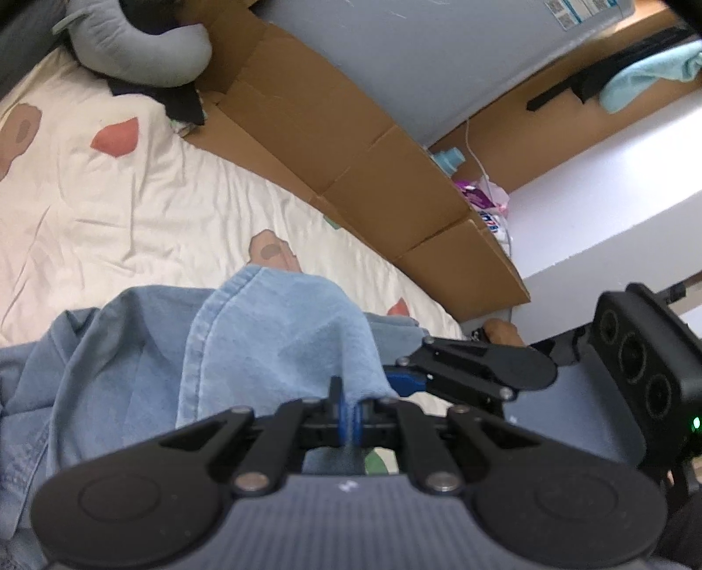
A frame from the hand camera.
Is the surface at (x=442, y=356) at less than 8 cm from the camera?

No.

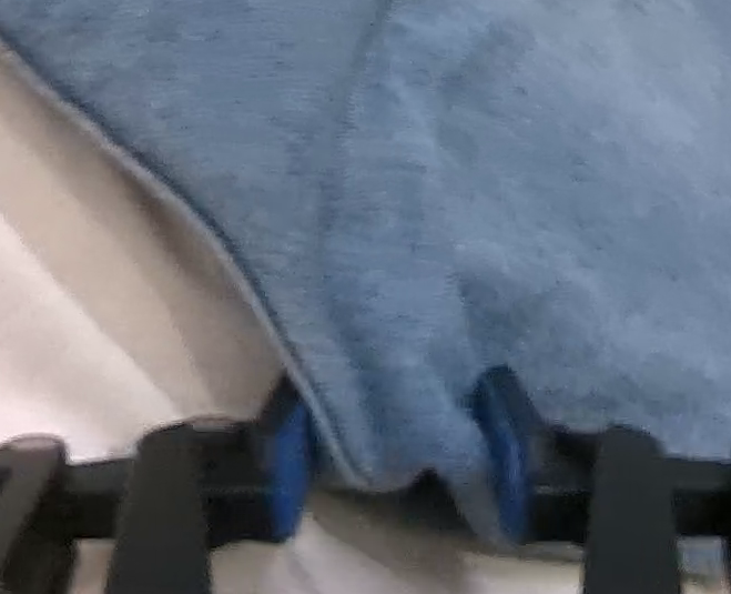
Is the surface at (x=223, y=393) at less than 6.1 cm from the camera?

No.

